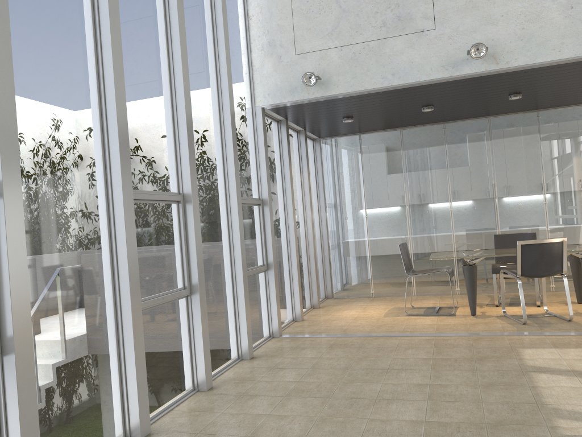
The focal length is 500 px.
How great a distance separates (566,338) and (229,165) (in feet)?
12.0

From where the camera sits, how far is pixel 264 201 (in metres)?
5.88

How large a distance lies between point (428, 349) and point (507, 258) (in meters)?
2.90

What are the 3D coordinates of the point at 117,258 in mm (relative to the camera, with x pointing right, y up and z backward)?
(-1125, -256, -3267)

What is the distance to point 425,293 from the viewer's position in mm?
8031

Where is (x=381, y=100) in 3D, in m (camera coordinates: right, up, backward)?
(1.09, 1.42, -6.09)

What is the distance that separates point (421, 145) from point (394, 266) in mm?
1966

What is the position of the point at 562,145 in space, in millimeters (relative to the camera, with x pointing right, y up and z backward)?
(3983, 1064, -7398)

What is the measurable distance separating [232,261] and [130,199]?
184 centimetres

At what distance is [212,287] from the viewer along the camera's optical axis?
460 cm

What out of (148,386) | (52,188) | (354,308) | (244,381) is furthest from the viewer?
(354,308)

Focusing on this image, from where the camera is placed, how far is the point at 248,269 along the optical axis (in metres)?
5.41

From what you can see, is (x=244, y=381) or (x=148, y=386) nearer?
(x=148, y=386)

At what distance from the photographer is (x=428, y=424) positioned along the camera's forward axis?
10.2 feet

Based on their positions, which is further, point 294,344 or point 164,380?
point 294,344

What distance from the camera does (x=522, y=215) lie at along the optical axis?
7578 mm

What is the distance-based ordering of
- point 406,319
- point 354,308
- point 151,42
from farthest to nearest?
point 354,308, point 406,319, point 151,42

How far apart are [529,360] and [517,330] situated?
3.71ft

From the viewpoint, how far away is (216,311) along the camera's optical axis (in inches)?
182

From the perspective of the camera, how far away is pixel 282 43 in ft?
19.0

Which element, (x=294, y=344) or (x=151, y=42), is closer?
(x=151, y=42)

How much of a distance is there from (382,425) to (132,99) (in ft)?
9.15

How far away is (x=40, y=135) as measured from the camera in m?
2.77
